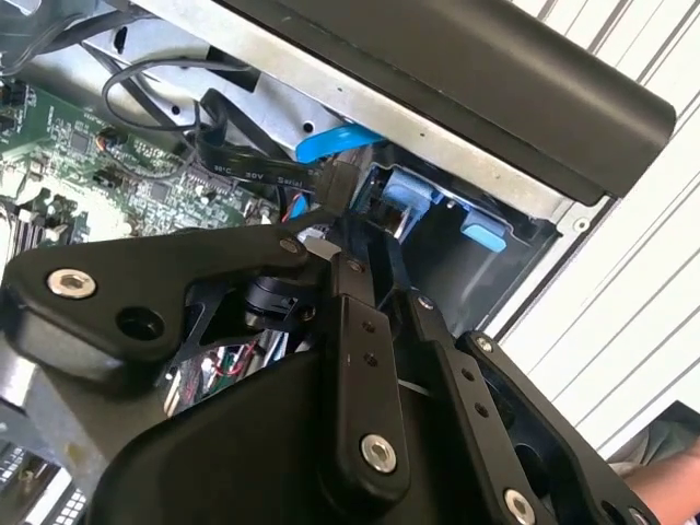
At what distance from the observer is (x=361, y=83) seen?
0.418 feet

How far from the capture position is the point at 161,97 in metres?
0.290

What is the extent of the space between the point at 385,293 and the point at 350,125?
5.6cm

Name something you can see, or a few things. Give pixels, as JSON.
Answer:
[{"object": "black wire", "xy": [263, 172]}, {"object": "blue wire", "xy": [328, 141]}]

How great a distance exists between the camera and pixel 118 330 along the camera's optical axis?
6.7 centimetres

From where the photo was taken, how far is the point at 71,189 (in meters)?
0.309

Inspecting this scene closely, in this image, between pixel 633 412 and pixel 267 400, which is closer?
pixel 267 400

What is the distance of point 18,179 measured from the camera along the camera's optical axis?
308 mm

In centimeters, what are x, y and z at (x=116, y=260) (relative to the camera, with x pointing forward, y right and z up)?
(7.8, -4.2, 0.0)

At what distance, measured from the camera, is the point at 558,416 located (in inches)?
3.98

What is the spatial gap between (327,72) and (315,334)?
0.077 m

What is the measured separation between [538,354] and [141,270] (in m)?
0.358

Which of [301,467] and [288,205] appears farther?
[288,205]

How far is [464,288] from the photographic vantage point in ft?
0.670

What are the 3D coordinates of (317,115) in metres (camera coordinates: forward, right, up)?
(0.201, -0.014, 0.067)

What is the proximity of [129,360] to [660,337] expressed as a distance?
0.408 meters

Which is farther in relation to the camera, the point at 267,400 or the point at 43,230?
the point at 43,230

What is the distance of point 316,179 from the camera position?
0.399ft
